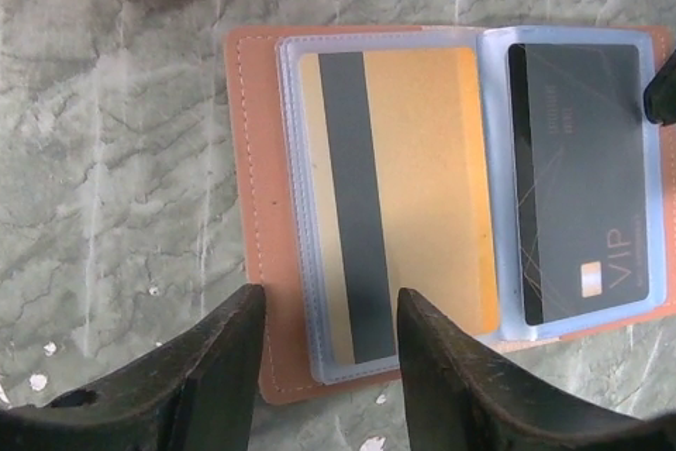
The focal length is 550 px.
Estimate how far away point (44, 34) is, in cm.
13.6
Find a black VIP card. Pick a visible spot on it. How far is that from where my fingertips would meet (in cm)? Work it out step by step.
Where the fingertips would meet: pixel (340, 301), depth ≈ 14.9 cm
Black VIP card: pixel (576, 93), depth ≈ 17.3 cm
Ahead = object depth − fingertip depth = 17.3 − 14.9 = 2.4 cm
Right of the fingertips ≈ 7.5 cm
Down from the fingertips ≈ -6.2 cm
Total distance = √(ahead² + right² + down²) = √(2.4² + 7.5² + (-6.2)²) = 10.0 cm
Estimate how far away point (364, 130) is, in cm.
15.3
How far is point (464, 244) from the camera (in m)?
0.165
